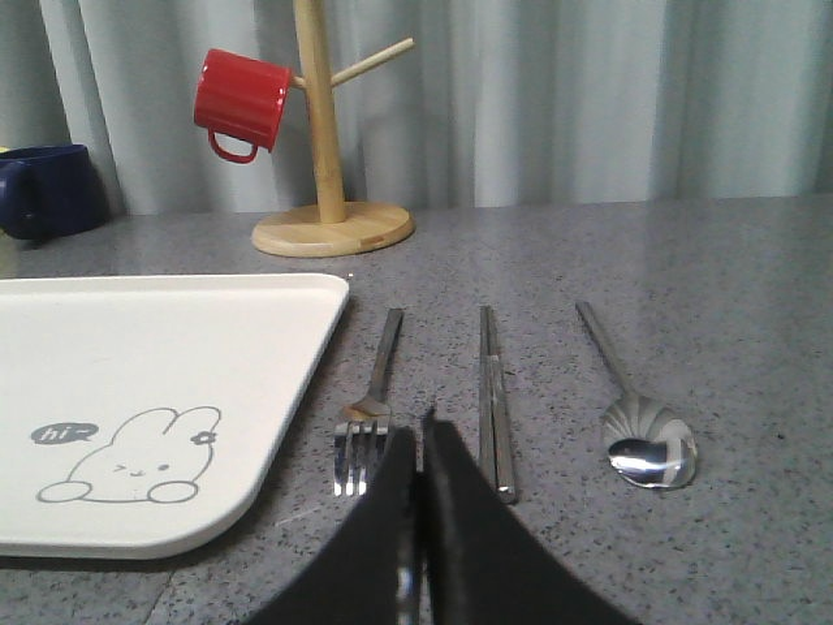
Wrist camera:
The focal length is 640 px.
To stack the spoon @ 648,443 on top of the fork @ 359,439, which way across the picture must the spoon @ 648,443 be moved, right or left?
Left.
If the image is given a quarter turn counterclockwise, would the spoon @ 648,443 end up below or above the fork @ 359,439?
Above.
